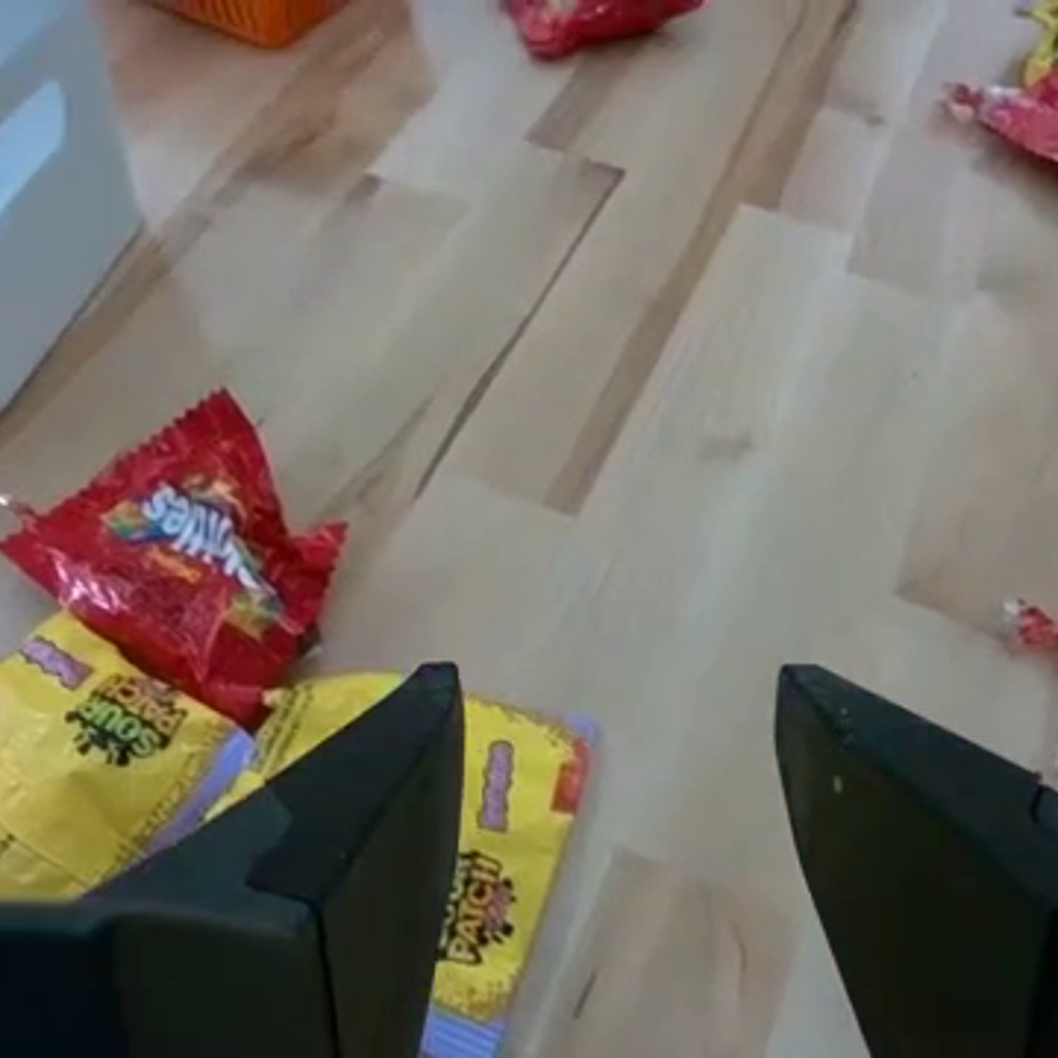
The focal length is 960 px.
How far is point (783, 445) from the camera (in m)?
0.28
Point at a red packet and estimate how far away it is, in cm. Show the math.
Pixel: (180, 545)
Endpoints: (109, 639), (263, 447)
Span in the image = √((263 − 109)² + (639 − 447)²) = 246 px
Physical span ≈ 6.4 cm
Distance from the camera = focal length × physical span / span in the image = 960 × 6.4 / 246 = 25.0 cm
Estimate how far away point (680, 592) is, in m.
0.26
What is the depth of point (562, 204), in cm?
34.4
